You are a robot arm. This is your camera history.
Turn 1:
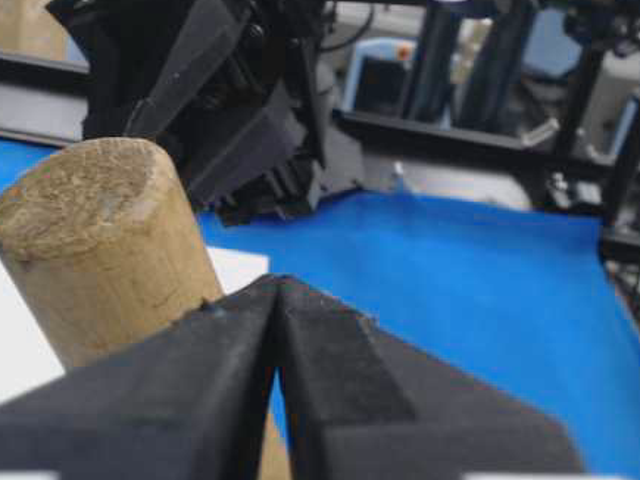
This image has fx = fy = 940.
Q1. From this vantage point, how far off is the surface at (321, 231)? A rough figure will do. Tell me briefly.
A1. Maybe 74 cm.

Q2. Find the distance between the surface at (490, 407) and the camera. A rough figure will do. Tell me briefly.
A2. About 7 cm.

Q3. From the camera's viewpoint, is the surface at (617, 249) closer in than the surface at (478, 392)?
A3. no

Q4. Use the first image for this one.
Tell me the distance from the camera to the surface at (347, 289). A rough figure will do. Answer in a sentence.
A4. That's 68 cm.

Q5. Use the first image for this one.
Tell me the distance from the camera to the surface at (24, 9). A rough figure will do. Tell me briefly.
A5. Somewhere near 217 cm.

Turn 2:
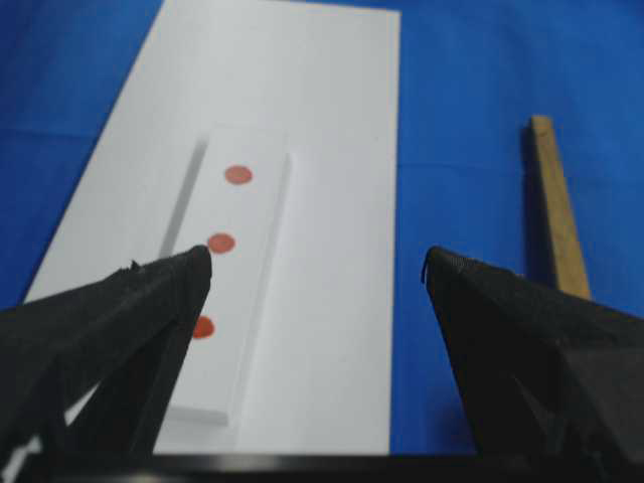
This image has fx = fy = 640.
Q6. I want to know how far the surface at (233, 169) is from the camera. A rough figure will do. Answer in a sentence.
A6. The surface at (233, 169) sits about 44 cm away.

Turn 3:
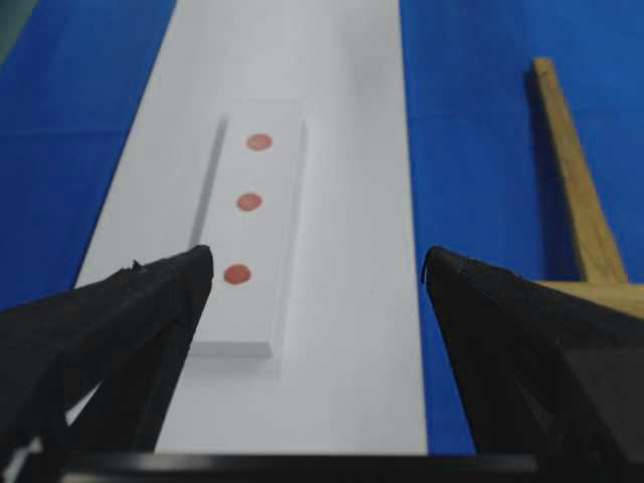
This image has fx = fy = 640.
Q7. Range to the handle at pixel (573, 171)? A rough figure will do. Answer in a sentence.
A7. It's roughly 43 cm from the lens.

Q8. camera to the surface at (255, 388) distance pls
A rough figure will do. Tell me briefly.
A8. About 36 cm from the camera.

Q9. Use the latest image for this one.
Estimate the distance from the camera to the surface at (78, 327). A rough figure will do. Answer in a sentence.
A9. I'd say 10 cm.

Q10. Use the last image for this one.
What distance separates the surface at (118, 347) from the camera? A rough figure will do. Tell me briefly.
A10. Roughly 11 cm from the viewpoint.

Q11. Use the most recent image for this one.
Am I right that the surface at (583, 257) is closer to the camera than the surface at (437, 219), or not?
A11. yes

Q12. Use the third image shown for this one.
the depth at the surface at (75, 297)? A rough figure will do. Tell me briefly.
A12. 12 cm, roughly.

